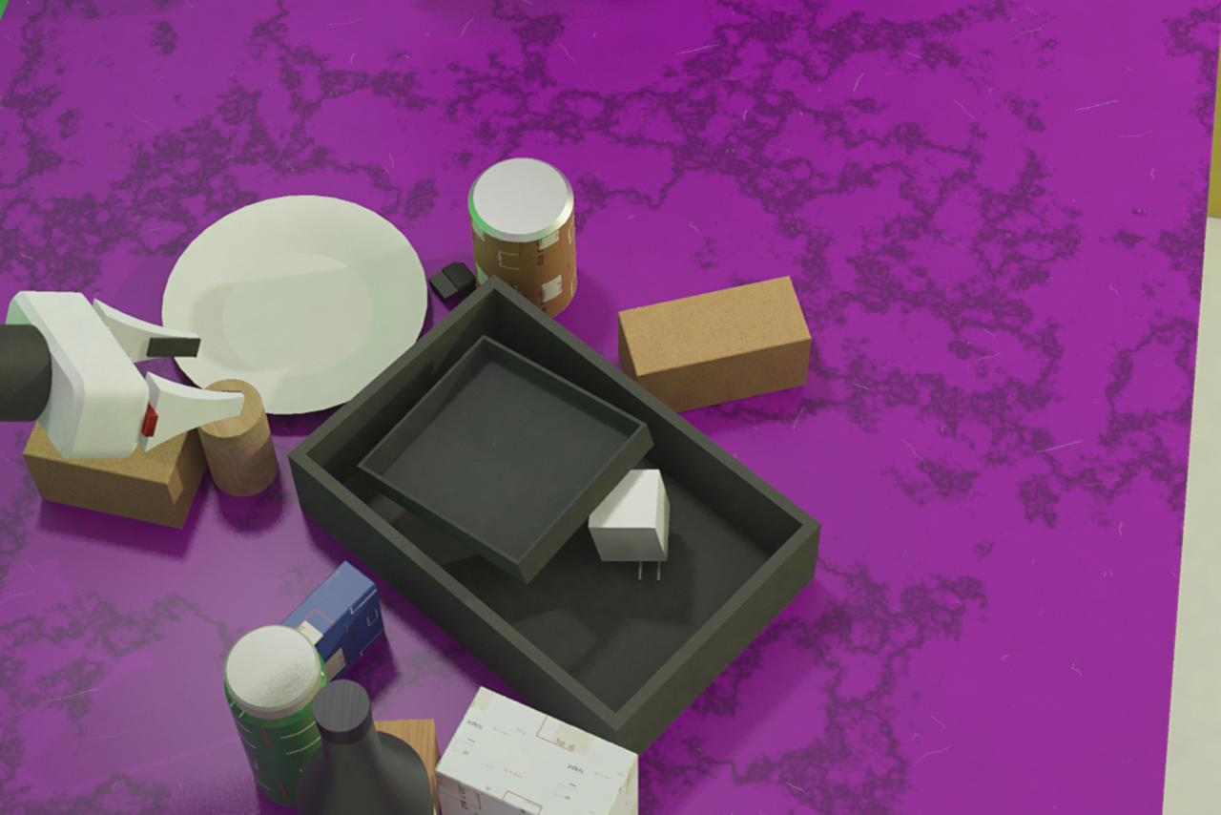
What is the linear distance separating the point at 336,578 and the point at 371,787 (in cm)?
27.0

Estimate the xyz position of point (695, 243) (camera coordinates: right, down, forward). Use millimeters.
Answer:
(64, -123, 1766)

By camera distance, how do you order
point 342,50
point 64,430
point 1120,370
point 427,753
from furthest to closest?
point 342,50 > point 1120,370 > point 427,753 > point 64,430

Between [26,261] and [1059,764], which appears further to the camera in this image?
[26,261]

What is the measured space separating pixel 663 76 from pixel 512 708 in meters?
0.639

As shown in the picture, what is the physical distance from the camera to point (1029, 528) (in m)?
1.634

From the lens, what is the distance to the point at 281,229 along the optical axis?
5.782 ft

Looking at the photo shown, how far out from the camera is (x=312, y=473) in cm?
157.6

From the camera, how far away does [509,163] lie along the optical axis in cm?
166.9

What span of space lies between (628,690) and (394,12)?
62.6 centimetres

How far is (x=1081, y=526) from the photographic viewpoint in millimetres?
1634

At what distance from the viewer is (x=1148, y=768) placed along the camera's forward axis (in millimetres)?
1538

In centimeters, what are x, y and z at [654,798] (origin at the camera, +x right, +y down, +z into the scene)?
(2.9, 25.4, 153.1)

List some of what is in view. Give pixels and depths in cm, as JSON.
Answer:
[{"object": "cylinder", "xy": [240, 444], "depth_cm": 159.7}, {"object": "tray", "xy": [506, 457], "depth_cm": 159.2}]

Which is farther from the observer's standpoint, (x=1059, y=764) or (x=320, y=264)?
(x=320, y=264)

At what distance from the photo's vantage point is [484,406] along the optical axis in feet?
5.330

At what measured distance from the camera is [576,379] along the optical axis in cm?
165.8

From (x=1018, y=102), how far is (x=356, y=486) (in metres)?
0.603
